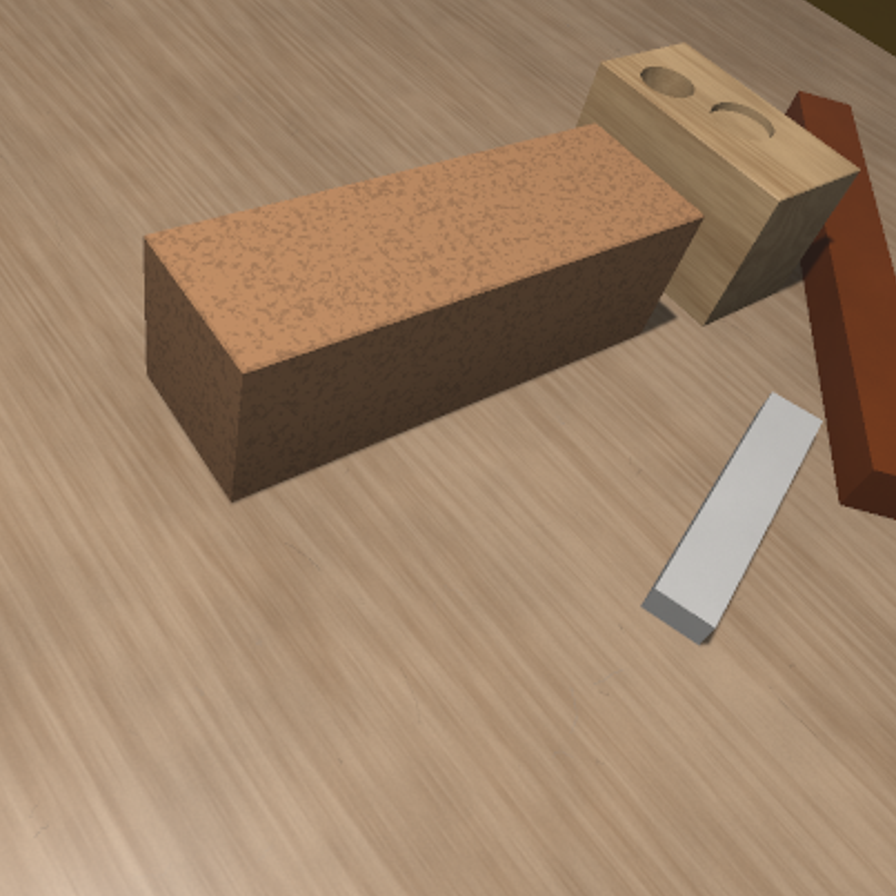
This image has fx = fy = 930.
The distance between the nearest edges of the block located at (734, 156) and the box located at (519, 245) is 2.6 centimetres.
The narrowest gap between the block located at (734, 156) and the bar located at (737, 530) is 4.2 centimetres.
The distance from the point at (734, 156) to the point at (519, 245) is 10.2 centimetres.
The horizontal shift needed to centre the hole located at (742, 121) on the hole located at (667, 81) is 3.1 centimetres.
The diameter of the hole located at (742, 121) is 2.4 centimetres.
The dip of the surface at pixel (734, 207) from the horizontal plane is 90°.
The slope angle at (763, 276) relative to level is 90°.
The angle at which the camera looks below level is 48°.
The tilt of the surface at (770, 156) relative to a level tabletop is 0°.
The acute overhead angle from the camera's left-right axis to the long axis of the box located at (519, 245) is 37°.
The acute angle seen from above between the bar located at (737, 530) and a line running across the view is 57°.
